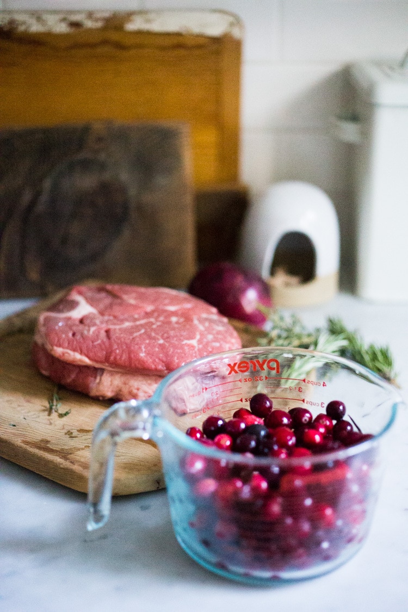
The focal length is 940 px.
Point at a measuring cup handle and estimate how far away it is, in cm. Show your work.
Position in the image: (106, 448)
Edge pixels: (87, 527), (134, 400)
Apparent size = √((134 - 87)² + (527 - 400)²) = 135 px
Real size ≈ 8.9 cm
Depth = focal length · real size / apparent size = 940 · 8.9 / 135 = 62.0 cm
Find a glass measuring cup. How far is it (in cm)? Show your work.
Position in the image: (227, 481)
Edge pixels: (93, 452), (379, 471)
Apparent size = √((379 - 93)² + (471 - 452)²) = 287 px
Real size ≈ 18.6 cm
Depth = focal length · real size / apparent size = 940 · 18.6 / 287 = 60.9 cm
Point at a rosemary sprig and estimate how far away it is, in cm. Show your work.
Position in the image: (327, 344)
Edge pixels: (268, 327), (393, 362)
Apparent size = √((393 - 268)² + (362 - 327)²) = 130 px
Real size ≈ 12.2 cm
Depth = focal length · real size / apparent size = 940 · 12.2 / 130 = 88.2 cm
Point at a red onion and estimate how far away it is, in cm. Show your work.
Position in the image: (233, 292)
Edge pixels: (196, 274), (270, 308)
Apparent size = √((270 - 196)² + (308 - 274)²) = 81 px
Real size ≈ 8.6 cm
Depth = focal length · real size / apparent size = 940 · 8.6 / 81 = 99.8 cm
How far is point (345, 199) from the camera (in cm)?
119.2
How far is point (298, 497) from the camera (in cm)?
58.0
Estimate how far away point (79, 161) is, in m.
1.042
